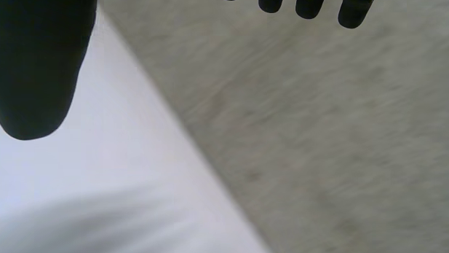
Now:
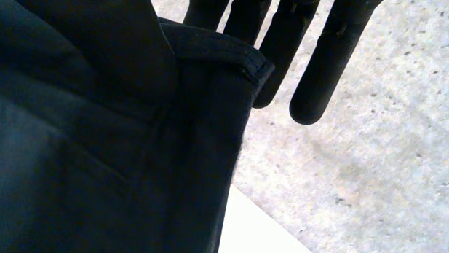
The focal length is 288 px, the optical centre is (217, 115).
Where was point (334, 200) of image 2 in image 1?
[326, 247]
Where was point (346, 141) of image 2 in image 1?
[348, 198]
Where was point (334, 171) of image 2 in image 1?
[331, 221]
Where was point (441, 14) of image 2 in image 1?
out of view
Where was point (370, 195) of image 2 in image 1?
[360, 251]
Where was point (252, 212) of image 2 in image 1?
[251, 238]
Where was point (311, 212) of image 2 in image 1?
[303, 252]
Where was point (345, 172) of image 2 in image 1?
[341, 225]
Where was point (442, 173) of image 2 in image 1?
[430, 249]
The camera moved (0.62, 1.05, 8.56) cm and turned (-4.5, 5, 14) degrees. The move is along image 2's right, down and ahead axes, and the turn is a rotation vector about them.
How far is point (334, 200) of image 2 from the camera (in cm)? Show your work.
Same point in image 1: (326, 247)
Lens distortion: small
Corrected for the turn = (326, 247) rotated by (4.5, -5, -14) degrees = (320, 192)
Shift in x = 320 − 334 = -14 px
Pixels from centre = 320 − 217 = 103 px
Depth = (focal length × move right − pixels from centre × move ahead) ÷ shift = (288 × 0.62 − 103 × 8.56) ÷ (-14) = (178.56 − 881.68) ÷ (-14) = -703.12 ÷ (-14) = 50.2 cm
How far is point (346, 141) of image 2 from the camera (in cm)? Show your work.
Same point in image 1: (348, 198)
Lens distortion: small
Corrected for the turn = (348, 198) rotated by (4.5, -5, -14) degrees = (330, 142)
Shift in x = 330 − 346 = -16 px
Pixels from centre = 330 − 217 = 113 px
Depth = (focal length × move right − pixels from centre × move ahead) ÷ shift = (288 × 0.62 − 113 × 8.56) ÷ (-16) = (178.56 − 967.28) ÷ (-16) = -788.72 ÷ (-16) = 49.3 cm
